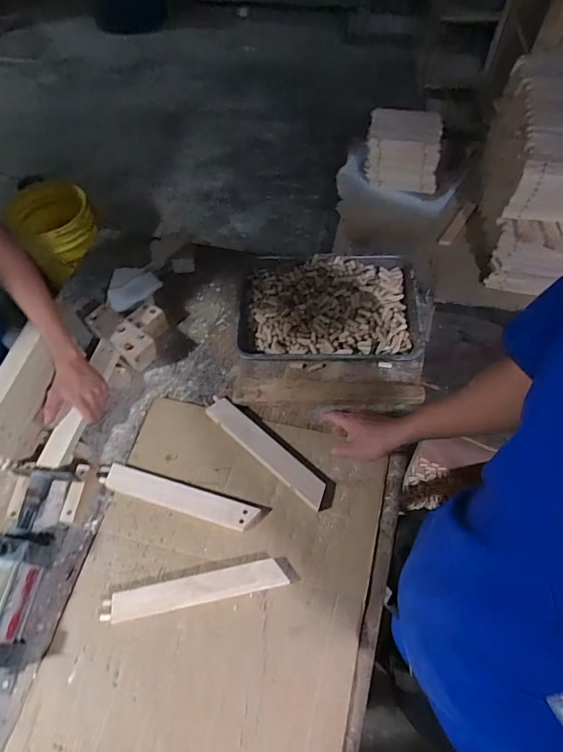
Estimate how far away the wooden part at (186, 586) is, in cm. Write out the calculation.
Edges: (99, 613), (292, 569)
Actual span ≈ 32.5 cm
Span in pixels = √((292 − 99)² + (613 − 569)²) = 198 px
Focal length ≈ 440 px
Depth = focal length × actual span / span in pixels = 440 × 32.5 / 198 = 72.2 cm
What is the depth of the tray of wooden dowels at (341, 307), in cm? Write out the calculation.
Edges: (240, 306), (416, 309)
Actual span ≈ 37.6 cm
Span in pixels = √((416 − 240)² + (309 − 306)²) = 176 px
Depth = focal length × actual span / span in pixels = 440 × 37.6 / 176 = 94.0 cm
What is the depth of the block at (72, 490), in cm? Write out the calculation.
Edges: (84, 464), (64, 524)
Actual span ≈ 11.6 cm
Span in pixels = √((84 − 64)² + (524 − 464)²) = 63 px
Depth = focal length × actual span / span in pixels = 440 × 11.6 / 63 = 81.0 cm
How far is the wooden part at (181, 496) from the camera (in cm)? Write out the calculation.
Edges: (104, 475), (256, 521)
Actual span ≈ 28.5 cm
Span in pixels = √((256 − 104)² + (521 − 475)²) = 159 px
Depth = focal length × actual span / span in pixels = 440 × 28.5 / 159 = 78.9 cm
